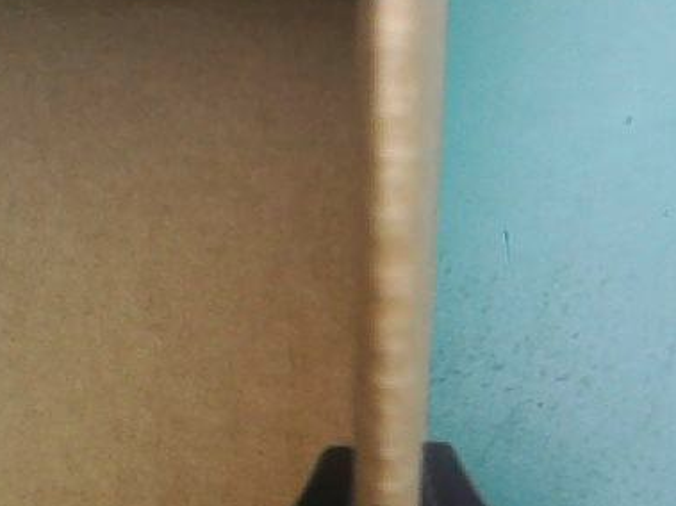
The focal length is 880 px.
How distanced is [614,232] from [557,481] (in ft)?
0.408

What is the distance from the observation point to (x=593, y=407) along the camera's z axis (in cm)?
38.9

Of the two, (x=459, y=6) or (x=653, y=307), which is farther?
(x=459, y=6)

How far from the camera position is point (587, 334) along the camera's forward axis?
0.404 metres

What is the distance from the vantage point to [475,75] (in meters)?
0.481

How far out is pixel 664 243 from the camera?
1.358 ft

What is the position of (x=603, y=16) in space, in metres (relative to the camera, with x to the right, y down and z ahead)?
(0.144, -0.128, 0.477)

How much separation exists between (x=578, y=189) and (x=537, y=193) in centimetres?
2.0

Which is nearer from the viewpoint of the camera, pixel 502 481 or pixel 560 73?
pixel 502 481

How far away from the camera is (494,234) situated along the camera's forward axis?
1.435 feet

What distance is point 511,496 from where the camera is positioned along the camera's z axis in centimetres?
38.2

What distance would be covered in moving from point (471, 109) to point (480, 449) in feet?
0.604

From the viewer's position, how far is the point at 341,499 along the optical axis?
0.101 m

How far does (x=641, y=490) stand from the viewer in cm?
36.9

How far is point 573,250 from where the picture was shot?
16.68 inches

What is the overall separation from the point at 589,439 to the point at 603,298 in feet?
0.222

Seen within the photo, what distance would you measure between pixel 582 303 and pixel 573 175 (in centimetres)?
7.0

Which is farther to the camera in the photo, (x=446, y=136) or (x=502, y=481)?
(x=446, y=136)

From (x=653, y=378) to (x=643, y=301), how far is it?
0.037m

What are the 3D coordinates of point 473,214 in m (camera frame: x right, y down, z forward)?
(0.069, -0.019, 0.445)

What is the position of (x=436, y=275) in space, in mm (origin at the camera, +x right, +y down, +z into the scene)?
(49, 11, 434)
